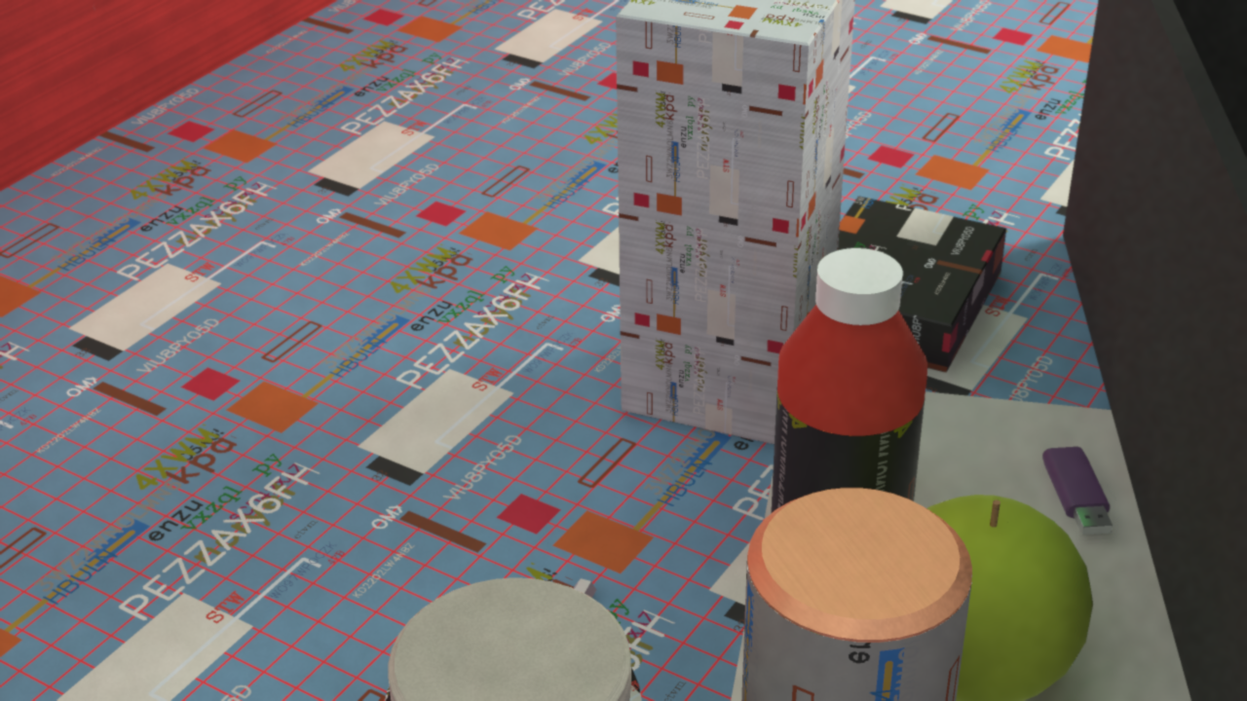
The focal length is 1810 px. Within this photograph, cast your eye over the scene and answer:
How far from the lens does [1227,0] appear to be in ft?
2.693

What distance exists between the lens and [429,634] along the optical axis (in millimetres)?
530

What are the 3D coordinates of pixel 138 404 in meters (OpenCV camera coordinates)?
(-0.214, 0.024, 0.800)

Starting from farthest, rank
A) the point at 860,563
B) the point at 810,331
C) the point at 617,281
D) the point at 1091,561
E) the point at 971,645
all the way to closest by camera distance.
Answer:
the point at 617,281
the point at 1091,561
the point at 810,331
the point at 971,645
the point at 860,563

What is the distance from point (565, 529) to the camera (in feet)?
2.392

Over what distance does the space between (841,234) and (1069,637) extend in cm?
29.4

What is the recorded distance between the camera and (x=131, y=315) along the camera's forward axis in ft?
2.815

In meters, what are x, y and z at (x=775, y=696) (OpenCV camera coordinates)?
(0.045, 0.103, 0.536)

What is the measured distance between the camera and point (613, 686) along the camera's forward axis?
0.512 m

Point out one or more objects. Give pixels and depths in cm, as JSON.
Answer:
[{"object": "plug", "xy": [1078, 489], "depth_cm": 73.2}]

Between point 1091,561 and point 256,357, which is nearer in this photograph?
point 1091,561

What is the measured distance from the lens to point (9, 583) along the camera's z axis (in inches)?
27.79

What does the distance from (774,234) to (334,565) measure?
21.7 cm

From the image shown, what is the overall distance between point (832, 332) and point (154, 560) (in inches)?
11.21

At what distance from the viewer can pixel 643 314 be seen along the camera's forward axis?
756mm

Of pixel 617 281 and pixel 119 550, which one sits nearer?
pixel 119 550

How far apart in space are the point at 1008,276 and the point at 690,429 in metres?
0.198

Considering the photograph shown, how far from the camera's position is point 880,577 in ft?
1.714
